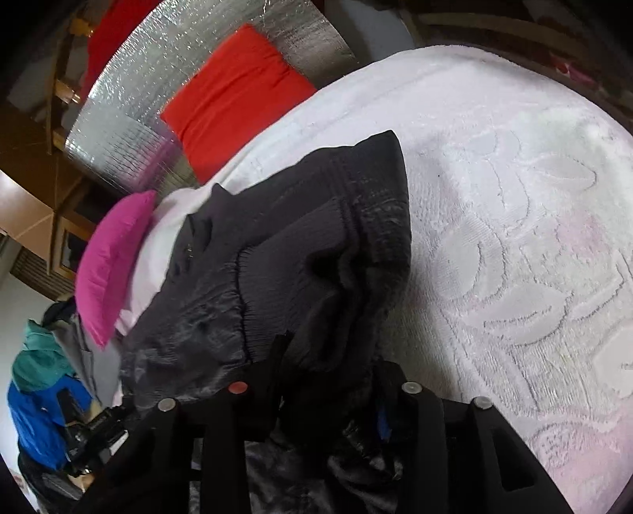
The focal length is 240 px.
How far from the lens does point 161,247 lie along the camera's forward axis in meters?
0.441

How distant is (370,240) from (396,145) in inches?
3.00

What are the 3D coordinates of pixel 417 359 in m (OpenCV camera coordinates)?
(0.055, 0.046, 0.124)

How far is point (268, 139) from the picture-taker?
1.252 ft

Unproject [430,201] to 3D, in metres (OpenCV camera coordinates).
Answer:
(0.076, -0.054, 0.151)

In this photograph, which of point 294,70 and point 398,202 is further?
point 294,70

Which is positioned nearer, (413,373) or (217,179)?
(413,373)

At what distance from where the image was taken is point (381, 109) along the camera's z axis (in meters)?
0.227

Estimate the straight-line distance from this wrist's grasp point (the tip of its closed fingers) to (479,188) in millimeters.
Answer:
144

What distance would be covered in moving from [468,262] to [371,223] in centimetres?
6.5

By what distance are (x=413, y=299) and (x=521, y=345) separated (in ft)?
0.235

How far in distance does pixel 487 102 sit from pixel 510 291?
193mm

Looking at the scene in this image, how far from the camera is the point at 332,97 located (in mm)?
330

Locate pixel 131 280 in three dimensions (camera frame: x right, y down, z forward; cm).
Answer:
(-46.5, 0.5, 46.4)

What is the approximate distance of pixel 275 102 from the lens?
0.453 metres

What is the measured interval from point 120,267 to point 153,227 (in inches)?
4.80

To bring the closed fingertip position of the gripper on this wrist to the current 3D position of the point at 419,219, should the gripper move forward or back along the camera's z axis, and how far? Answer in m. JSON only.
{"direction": "forward", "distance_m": 0.023}

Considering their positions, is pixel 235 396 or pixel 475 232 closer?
pixel 235 396

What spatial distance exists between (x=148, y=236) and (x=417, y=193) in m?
0.553

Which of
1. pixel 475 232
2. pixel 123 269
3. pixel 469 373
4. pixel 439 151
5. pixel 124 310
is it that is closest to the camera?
pixel 469 373

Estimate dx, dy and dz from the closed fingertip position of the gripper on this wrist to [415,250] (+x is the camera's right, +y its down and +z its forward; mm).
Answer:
(59, -54, 16)

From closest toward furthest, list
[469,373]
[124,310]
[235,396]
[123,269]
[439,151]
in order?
1. [235,396]
2. [469,373]
3. [439,151]
4. [123,269]
5. [124,310]

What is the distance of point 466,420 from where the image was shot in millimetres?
60

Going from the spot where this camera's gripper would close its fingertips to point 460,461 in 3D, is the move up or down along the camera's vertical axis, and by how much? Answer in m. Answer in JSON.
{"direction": "down", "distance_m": 0.025}

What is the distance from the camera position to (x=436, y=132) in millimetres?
169

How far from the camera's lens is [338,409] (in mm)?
91

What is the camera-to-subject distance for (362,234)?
0.374 feet
